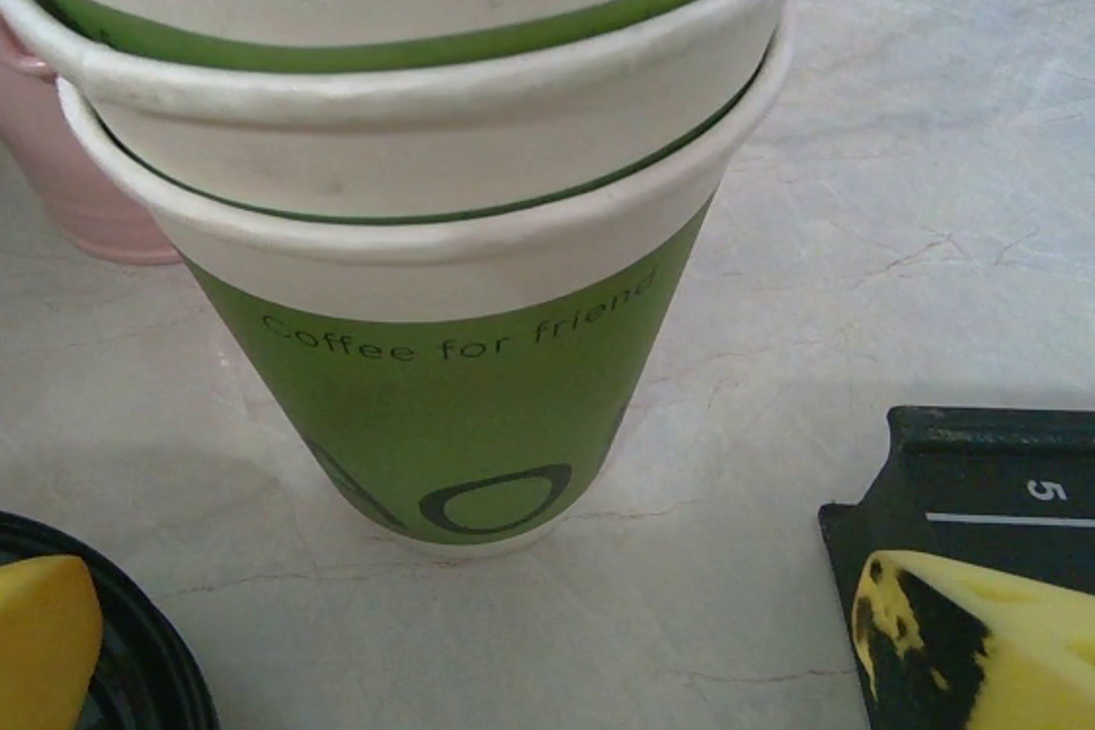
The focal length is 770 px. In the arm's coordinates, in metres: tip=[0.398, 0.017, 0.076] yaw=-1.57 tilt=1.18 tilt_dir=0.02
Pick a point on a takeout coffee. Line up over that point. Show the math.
Takeout coffee: at (492, 401)
Going straight down, the gripper lands at: (489, 724)
Gap right in the image ≈ 0.003 m
Gap up in the image ≈ 0.021 m
Image right, in the arm's axes = (cos(yaw), sin(yaw)) = (cos(-1.57), sin(-1.57)) = (0.001, -1.000)
Image up, in the arm's axes = (-sin(yaw), cos(yaw)) = (1.000, 0.001)
Move = gap right * image right + gap up * image up = 0.003 * (0.001, -1.000) + 0.021 * (1.000, 0.001) = (0.021, -0.003) m
New position = tip + move = (0.398, 0.017) + (0.021, -0.003) = (0.419, 0.014) m
Distance to move = sqrt(0.021^2 + (-0.003)^2) = 0.021 m
Lined up before the move (within 0.02 m)? 0.021 >= 0.02, so no
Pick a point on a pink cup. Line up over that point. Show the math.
Pink cup: at (8, 98)
Going straight down, the gripper lands at: (489, 724)
Gap right in the image ≈ -0.111 m
Gap up in the image ≈ 0.122 m
Image right, in the arm's axes = (cos(yaw), sin(yaw)) = (cos(-1.57), sin(-1.57)) = (0.001, -1.000)
Image up, in the arm's axes = (-sin(yaw), cos(yaw)) = (1.000, 0.001)
Move = gap right * image right + gap up * image up = -0.111 * (0.001, -1.000) + 0.122 * (1.000, 0.001) = (0.122, 0.111) m
New position = tip + move = (0.398, 0.017) + (0.122, 0.111) = (0.520, 0.128) m
Distance to move = sqrt(0.122^2 + 0.111^2) = 0.165 m
Lined up before the move (within 0.02 m)? 0.165 >= 0.02, so no
